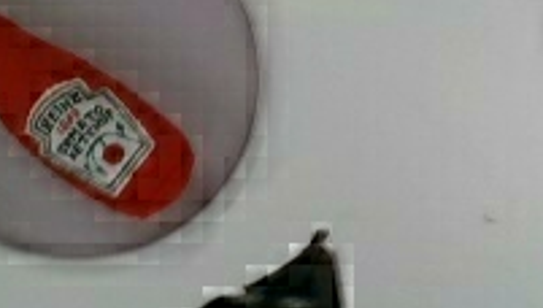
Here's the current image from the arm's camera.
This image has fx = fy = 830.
[request] The surface at (x=536, y=190) — depth? A rough figure will do. Spell it out.
[reply] twenty-two inches
[request] dist the surface at (x=455, y=301) to the surface at (x=22, y=9)? A rough figure will do. Spell it out.
[reply] fourteen inches
[request] Distance of the surface at (x=6, y=12) from camera < 10 inches? Reply YES or NO.
[reply] NO
[request] What distance separates the surface at (x=314, y=98) from the camera? A rough figure will do. Spell it out.
[reply] twenty-two inches
[request] Estimate how far from the lens the surface at (x=487, y=163) is. A rough figure will do. Spell it out.
[reply] twenty-two inches
[request] What is the direct line distance between the surface at (x=28, y=160) and the surface at (x=6, y=12)? A rough figure will do. Spell it out.
[reply] four inches
